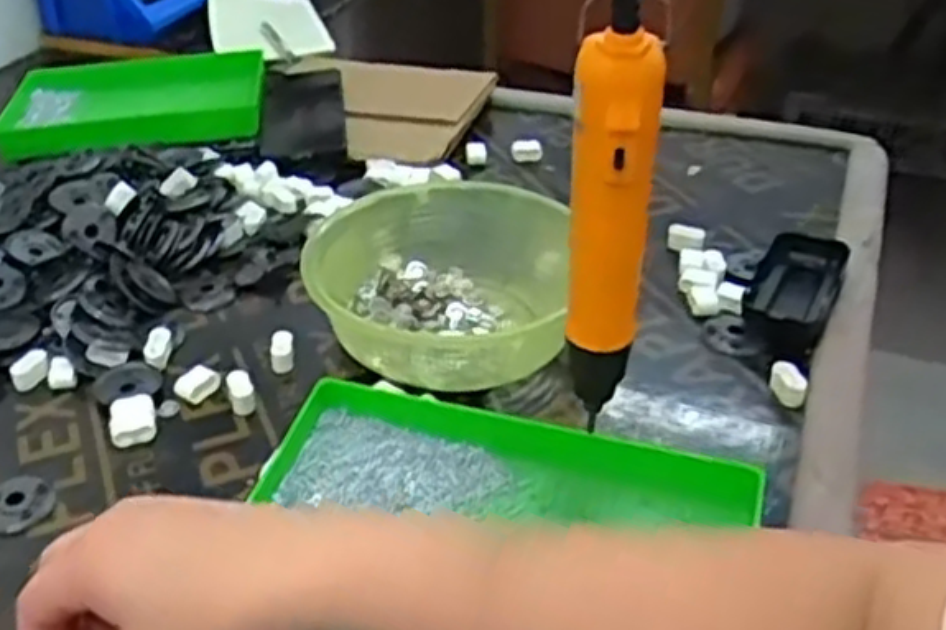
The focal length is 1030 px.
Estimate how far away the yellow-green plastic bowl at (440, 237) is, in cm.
69.6
